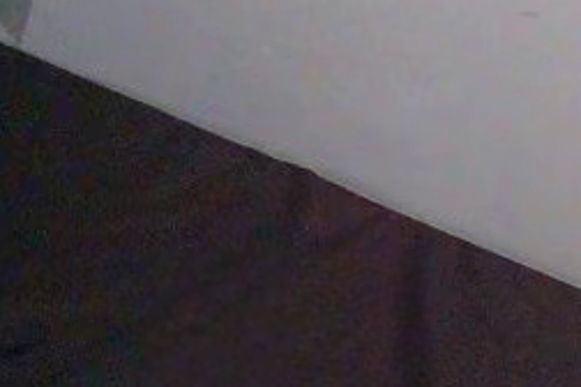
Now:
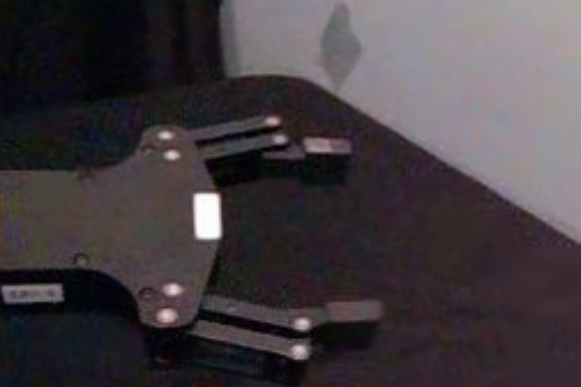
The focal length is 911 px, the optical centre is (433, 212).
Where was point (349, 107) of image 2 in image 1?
[23, 54]
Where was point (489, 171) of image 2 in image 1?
[157, 95]
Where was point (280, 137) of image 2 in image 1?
out of view
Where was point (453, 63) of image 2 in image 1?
[108, 0]
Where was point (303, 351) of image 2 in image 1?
out of view
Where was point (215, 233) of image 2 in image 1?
out of view
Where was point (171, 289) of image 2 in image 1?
out of view
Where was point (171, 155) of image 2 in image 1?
out of view
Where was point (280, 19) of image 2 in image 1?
out of view
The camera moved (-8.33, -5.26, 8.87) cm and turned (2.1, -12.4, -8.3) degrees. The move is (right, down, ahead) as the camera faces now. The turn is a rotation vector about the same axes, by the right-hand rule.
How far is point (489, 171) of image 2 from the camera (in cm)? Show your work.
Same point in image 1: (157, 95)
Lens distortion: small
Corrected for the turn = (157, 95) rotated by (-2.1, 12.4, 8.3) degrees = (378, 110)
Shift in x = 378 - 489 = -111 px
Pixels from centre = 378 - 433 = -55 px
Depth = (focal length * move right - pixels from centre * move ahead) / shift = (911 * (-8.33) - (-55) * 8.87) / (-111) = (-7588.63 - (-487.85)) / (-111) = -7100.78 / (-111) = 64.0 cm
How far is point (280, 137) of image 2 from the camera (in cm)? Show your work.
Same point in image 1: out of view, so can't triangulate
Depth by eye: about 34.1 cm
